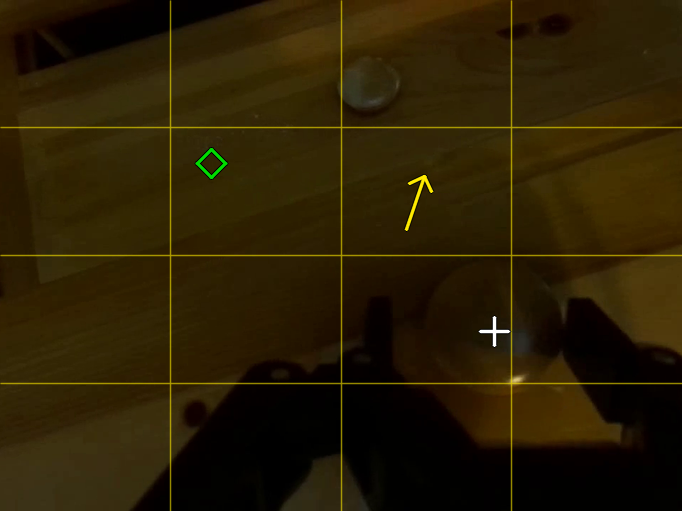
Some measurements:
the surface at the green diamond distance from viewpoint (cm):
39
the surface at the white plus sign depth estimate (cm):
17
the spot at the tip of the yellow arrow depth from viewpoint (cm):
21
